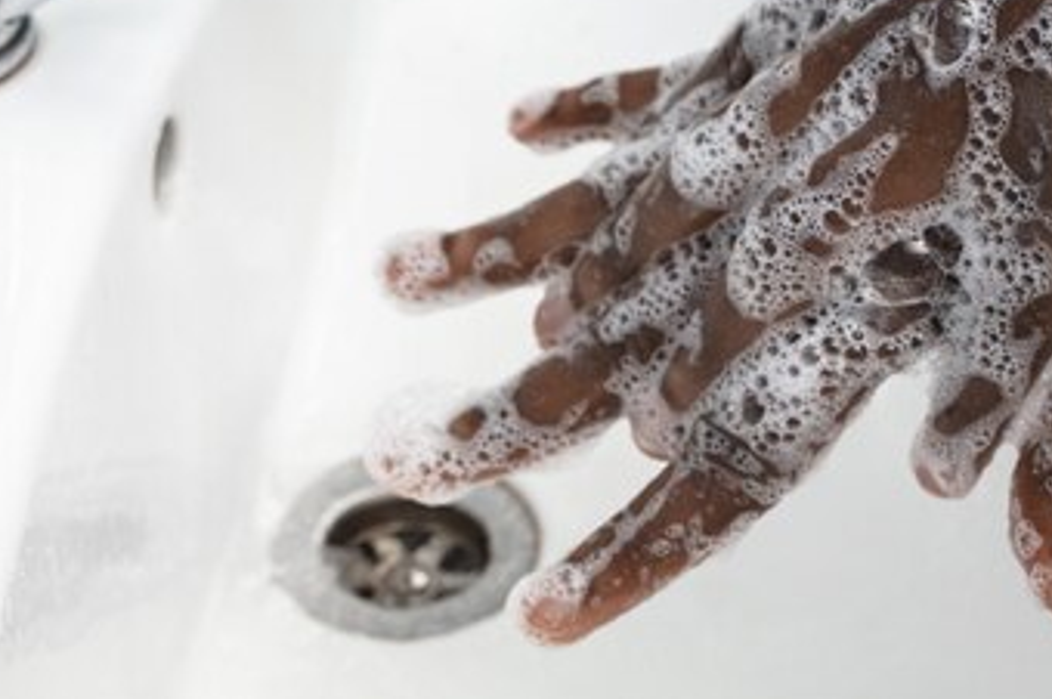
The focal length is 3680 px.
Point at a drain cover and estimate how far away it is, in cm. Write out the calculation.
Location: (400, 555)
Edges: (273, 555), (533, 558)
Size in pixels = √((533 − 273)² + (558 − 555)²) = 260 px
True size ≈ 6.2 cm
Distance from the camera = focal length × true size / size in pixels = 3680 × 6.2 / 260 = 87.8 cm
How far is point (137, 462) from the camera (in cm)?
79.4
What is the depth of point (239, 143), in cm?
88.8
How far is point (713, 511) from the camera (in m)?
0.715
